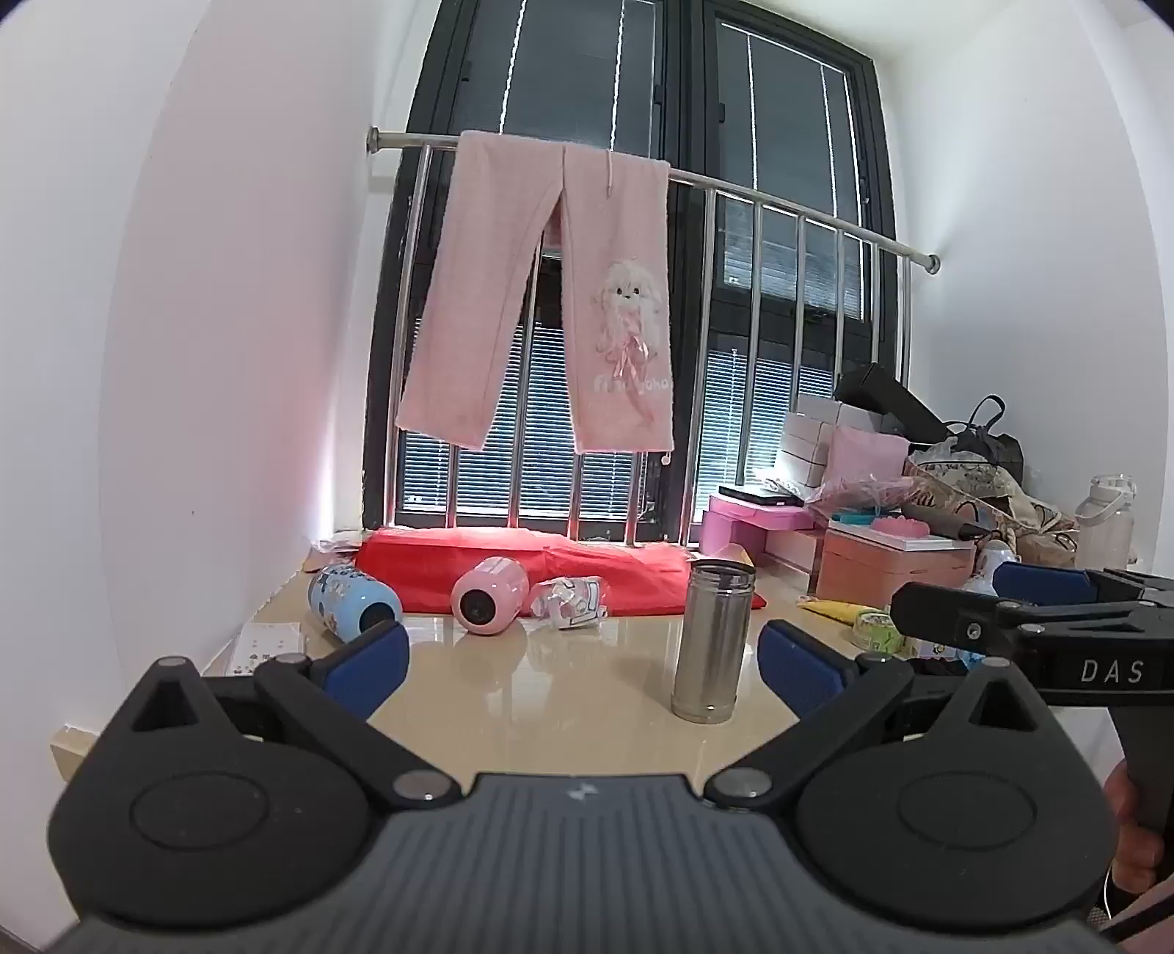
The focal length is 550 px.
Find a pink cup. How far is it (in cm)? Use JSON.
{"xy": [486, 595], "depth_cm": 64.8}
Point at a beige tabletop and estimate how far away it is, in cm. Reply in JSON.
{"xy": [558, 683], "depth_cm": 55.6}
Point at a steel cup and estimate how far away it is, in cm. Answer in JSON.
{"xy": [712, 639], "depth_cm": 48.2}
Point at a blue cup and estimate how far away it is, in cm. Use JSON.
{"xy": [354, 599], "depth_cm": 55.3}
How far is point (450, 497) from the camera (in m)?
1.125
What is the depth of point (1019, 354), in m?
1.041
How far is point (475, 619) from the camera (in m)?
0.653
